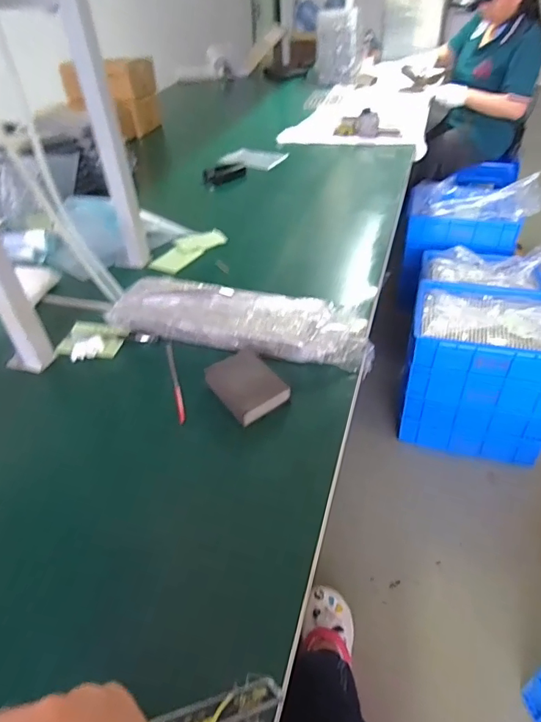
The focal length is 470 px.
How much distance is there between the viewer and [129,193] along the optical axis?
2.599 feet

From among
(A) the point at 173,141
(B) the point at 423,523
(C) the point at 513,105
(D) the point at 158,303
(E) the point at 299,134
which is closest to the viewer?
(D) the point at 158,303

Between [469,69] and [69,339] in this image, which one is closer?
[69,339]

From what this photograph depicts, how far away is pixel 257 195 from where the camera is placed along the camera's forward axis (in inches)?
49.50

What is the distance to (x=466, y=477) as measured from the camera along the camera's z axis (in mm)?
1282

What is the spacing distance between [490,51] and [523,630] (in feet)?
5.62

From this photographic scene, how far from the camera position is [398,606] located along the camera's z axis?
106.1 cm

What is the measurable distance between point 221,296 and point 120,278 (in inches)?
10.57

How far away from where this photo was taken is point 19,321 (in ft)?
2.02

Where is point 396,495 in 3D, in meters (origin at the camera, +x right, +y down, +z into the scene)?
(0.342, 0.365, 1.284)

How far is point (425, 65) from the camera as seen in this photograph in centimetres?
169.9

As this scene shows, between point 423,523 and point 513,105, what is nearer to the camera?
point 423,523

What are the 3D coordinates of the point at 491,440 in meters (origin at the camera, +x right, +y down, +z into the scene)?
(0.610, 0.218, 1.304)

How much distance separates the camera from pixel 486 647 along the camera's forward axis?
37.80 inches

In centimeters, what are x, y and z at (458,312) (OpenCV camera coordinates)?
(50.0, -12.9, 125.9)

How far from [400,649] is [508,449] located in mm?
618

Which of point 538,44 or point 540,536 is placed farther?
point 538,44

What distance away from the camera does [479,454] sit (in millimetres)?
1342

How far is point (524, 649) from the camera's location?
968 millimetres

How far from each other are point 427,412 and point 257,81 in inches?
66.69

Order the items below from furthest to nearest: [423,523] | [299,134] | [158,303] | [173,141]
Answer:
1. [173,141]
2. [299,134]
3. [423,523]
4. [158,303]

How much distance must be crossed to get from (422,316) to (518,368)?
26.8 cm

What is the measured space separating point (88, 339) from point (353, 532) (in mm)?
866
